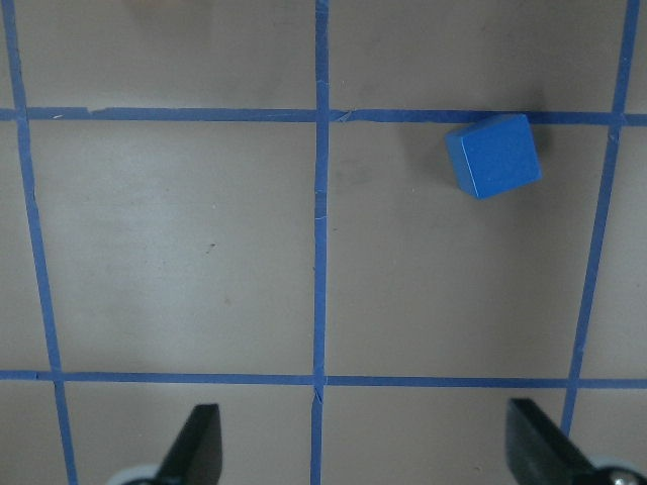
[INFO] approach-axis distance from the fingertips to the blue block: 0.19 meters.
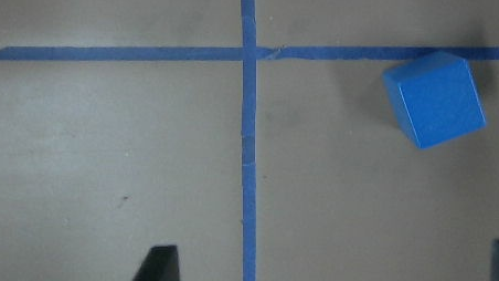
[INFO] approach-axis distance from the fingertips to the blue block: 0.18 meters.
